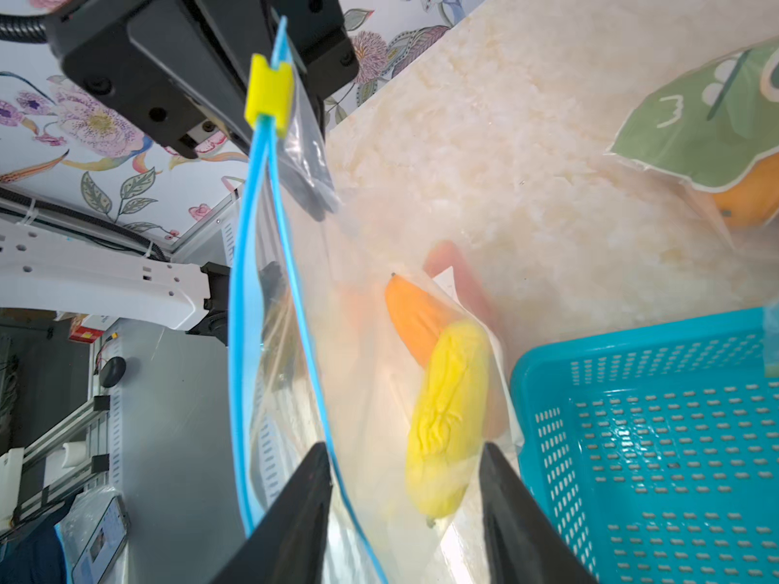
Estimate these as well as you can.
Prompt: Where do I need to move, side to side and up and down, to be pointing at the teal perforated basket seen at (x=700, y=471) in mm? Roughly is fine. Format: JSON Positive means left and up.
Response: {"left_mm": -249, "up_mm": -175}

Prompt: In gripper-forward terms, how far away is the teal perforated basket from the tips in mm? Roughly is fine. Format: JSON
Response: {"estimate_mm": 122}

